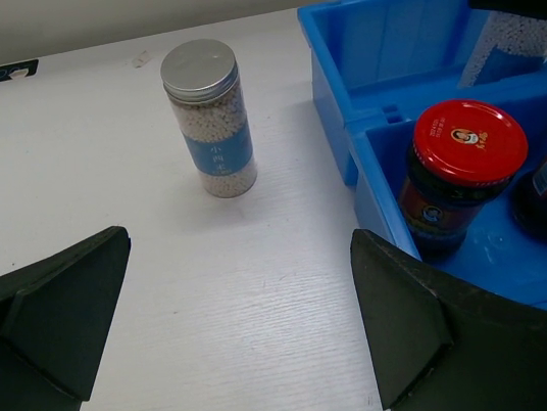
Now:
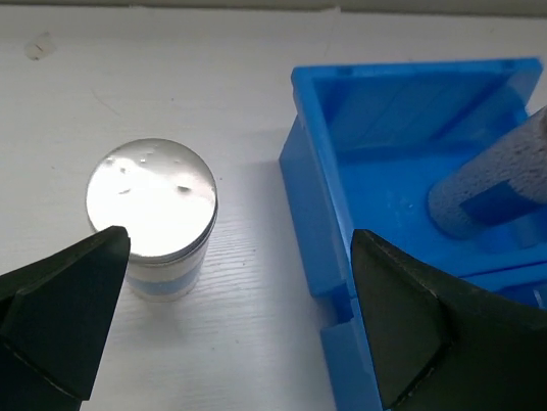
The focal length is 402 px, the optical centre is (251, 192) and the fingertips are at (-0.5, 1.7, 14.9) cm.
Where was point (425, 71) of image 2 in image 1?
out of view
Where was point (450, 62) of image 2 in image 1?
out of view
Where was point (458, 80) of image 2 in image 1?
out of view
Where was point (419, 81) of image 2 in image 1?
[398, 2]
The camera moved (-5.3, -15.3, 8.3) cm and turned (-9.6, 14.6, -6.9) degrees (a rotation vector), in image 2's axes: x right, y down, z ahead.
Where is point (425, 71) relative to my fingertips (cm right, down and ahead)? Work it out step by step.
In image 1: out of view, so can't triangulate
Estimated depth ≈ 28.4 cm
Right of the camera = (x - centre x) · depth / focal length = (425 - 251) · 28.4 / 402 = 12.3 cm
Down from the camera = (y - centre y) · depth / focal length = (71 - 192) · 28.4 / 402 = -8.5 cm
From the fingertips = (right, down, depth) - fingertips = (12.3, -8.5, 28.4) - (-0.5, 1.7, 14.9) = (12.8, -10.2, 13.5) cm
Is that point where the fingertips would close? no
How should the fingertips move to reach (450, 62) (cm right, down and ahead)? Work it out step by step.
In image 1: out of view, so can't triangulate
Estimated depth ≈ 29.1 cm
Right of the camera ≈ 14.6 cm
Down from the camera ≈ -9.4 cm
From the fingertips = (right, down, depth) - fingertips = (14.6, -9.4, 29.1) - (-0.5, 1.7, 14.9) = (15.1, -11.1, 14.2) cm
Is that point where the fingertips would close? no
